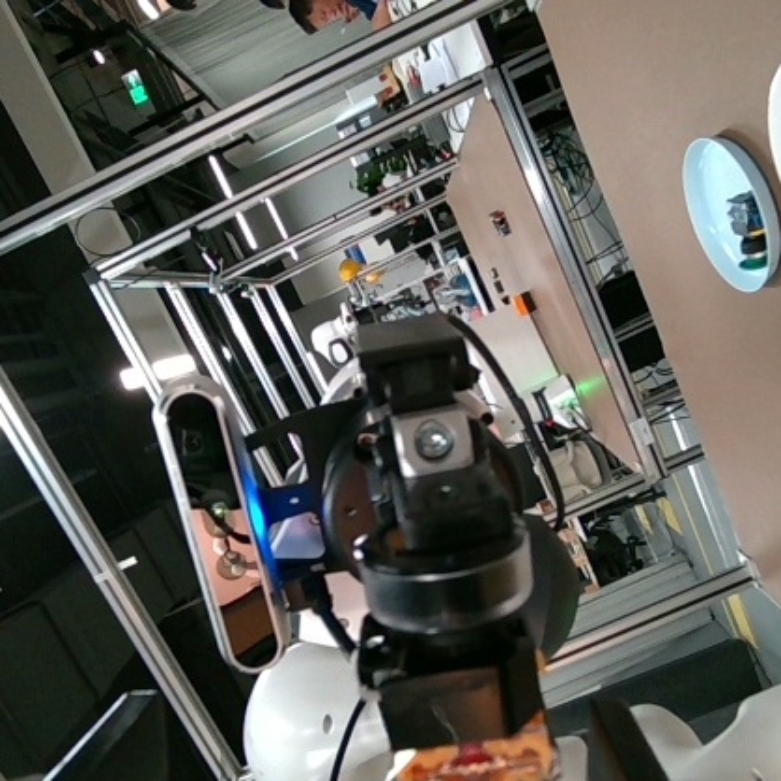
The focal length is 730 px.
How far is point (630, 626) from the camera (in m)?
1.641
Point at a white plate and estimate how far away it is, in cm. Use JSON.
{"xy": [718, 169], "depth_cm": 79.5}
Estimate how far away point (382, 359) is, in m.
0.182
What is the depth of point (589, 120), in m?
1.187
